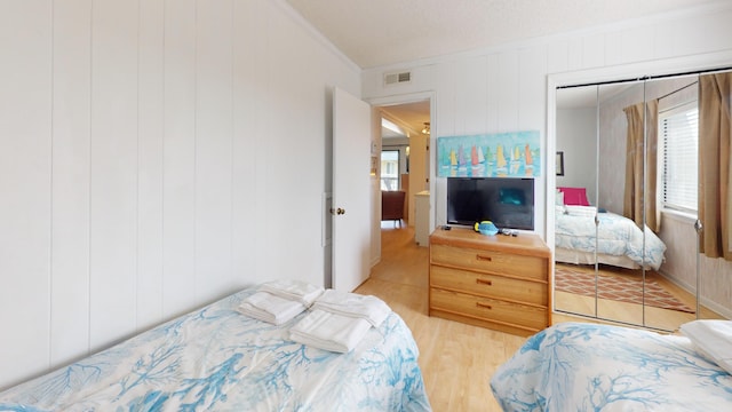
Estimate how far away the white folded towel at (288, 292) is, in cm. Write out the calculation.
Endpoints: (263, 283), (314, 301)
Actual span ≈ 28.5 cm
Span in pixels = √((314 − 263)² + (301 − 283)²) = 54 px
Focal length ≈ 290 px
Distance = focal length × actual span / span in pixels = 290 × 28.5 / 54 = 153.1 cm
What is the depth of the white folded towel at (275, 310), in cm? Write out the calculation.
Endpoints: (242, 300), (297, 315)
Actual span ≈ 26.9 cm
Span in pixels = √((297 − 242)² + (315 − 300)²) = 57 px
Distance = focal length × actual span / span in pixels = 290 × 26.9 / 57 = 136.9 cm
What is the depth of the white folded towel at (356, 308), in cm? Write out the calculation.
Endpoints: (319, 296), (389, 315)
Actual span ≈ 34.1 cm
Span in pixels = √((389 − 319)² + (315 − 296)²) = 73 px
Distance = focal length × actual span / span in pixels = 290 × 34.1 / 73 = 135.5 cm
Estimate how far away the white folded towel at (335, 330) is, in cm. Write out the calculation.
Endpoints: (294, 324), (363, 338)
Actual span ≈ 28.0 cm
Span in pixels = √((363 − 294)² + (338 − 324)²) = 70 px
Distance = focal length × actual span / span in pixels = 290 × 28.0 / 70 = 116.0 cm
